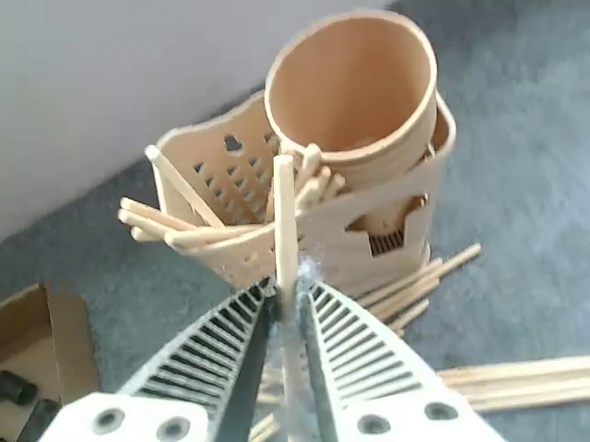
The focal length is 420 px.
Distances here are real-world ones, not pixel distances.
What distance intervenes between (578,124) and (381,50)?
0.249m

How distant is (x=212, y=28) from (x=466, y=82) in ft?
0.787

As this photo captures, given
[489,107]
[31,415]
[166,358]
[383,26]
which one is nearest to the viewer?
[166,358]

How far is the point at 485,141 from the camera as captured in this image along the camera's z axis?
0.363 metres

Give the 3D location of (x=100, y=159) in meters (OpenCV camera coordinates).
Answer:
(-0.201, -0.063, 0.429)

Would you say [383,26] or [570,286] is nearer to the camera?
[383,26]

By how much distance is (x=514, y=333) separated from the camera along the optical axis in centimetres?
29.6

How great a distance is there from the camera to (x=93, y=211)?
0.424 m

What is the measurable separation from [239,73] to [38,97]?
18.4 cm

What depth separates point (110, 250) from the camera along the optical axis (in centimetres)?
39.9

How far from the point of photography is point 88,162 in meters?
0.426

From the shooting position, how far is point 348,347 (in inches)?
3.83

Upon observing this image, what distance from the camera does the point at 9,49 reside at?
0.312 metres

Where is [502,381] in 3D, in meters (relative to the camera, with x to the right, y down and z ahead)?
(0.140, 0.108, 0.281)

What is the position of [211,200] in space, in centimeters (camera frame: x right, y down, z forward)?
(-5.6, -1.4, 27.7)

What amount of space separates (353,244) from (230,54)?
0.255 m

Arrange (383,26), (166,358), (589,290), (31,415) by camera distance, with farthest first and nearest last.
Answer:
1. (31,415)
2. (589,290)
3. (383,26)
4. (166,358)

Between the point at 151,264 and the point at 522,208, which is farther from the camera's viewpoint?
the point at 151,264

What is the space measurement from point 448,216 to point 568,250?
0.288ft

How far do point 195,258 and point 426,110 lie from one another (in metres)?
0.125

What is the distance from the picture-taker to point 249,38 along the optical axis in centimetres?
40.5

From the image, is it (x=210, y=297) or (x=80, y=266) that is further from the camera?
(x=80, y=266)

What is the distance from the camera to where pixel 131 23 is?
1.120ft
